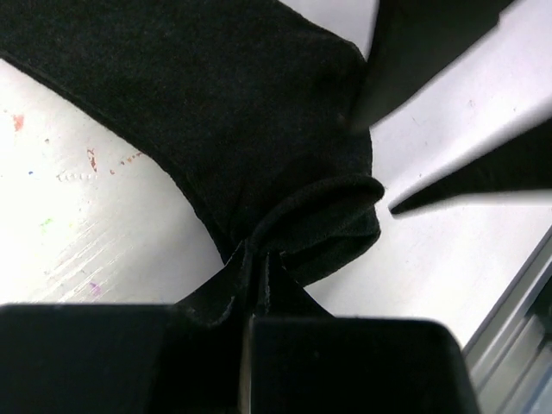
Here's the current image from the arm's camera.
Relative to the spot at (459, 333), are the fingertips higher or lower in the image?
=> higher
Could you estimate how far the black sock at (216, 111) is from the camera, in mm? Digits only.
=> 145
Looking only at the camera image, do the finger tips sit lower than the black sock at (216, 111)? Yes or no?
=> yes
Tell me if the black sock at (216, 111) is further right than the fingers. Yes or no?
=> no
